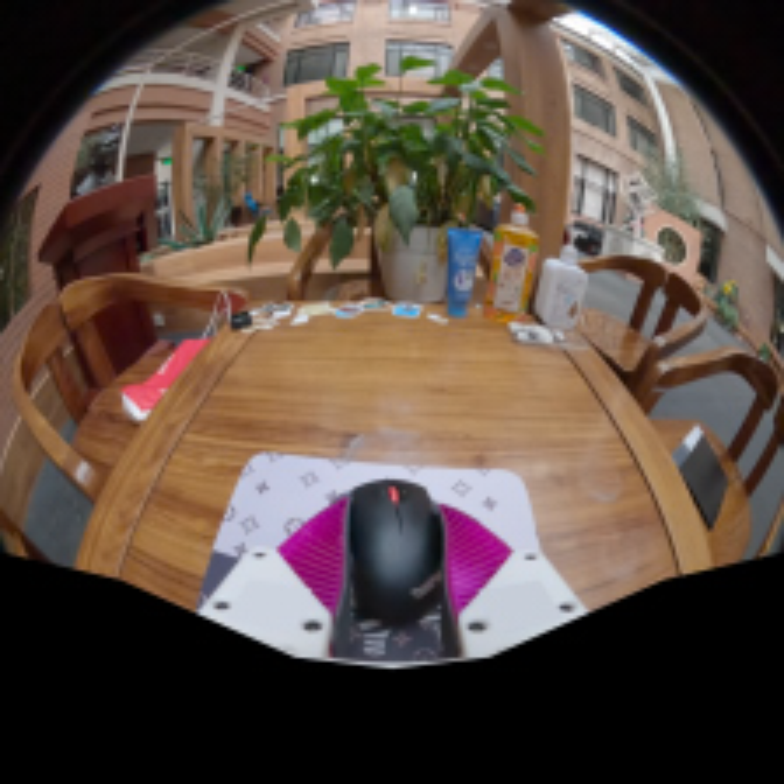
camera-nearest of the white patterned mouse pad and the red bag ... The white patterned mouse pad.
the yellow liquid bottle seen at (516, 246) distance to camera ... 45 centimetres.
